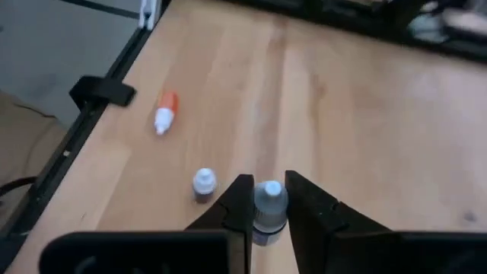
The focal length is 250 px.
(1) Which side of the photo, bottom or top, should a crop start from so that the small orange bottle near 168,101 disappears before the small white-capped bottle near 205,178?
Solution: top
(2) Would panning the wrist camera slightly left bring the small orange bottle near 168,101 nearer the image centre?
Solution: yes
